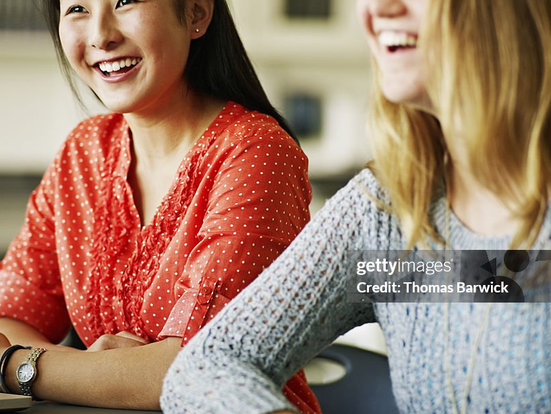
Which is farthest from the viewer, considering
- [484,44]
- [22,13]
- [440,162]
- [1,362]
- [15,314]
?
[22,13]

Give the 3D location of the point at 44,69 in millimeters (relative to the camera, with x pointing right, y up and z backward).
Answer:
(-1154, 688, -4430)

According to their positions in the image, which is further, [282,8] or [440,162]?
[282,8]

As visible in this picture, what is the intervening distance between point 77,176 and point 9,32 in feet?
9.59

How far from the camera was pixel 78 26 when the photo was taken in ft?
4.71

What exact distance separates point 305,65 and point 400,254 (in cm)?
347

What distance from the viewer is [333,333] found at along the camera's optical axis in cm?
106

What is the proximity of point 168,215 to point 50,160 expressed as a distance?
10.3 ft

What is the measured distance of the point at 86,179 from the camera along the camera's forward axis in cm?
157

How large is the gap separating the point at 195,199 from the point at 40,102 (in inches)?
130

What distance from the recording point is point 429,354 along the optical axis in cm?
94

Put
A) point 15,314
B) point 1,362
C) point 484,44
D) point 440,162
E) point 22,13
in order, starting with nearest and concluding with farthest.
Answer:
1. point 484,44
2. point 440,162
3. point 1,362
4. point 15,314
5. point 22,13

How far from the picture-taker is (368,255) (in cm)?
101

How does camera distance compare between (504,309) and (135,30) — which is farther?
(135,30)

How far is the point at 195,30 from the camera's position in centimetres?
150

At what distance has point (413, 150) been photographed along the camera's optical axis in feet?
3.29

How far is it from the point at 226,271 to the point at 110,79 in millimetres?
411

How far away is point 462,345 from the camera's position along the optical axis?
92cm

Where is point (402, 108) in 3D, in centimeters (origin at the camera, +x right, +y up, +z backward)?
(15, 11, -101)

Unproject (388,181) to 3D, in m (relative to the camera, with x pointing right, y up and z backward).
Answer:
(0.13, 0.03, -1.00)

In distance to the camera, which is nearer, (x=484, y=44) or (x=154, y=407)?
(x=484, y=44)

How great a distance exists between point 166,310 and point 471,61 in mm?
669

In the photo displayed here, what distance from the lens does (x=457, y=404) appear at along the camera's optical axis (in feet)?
3.02
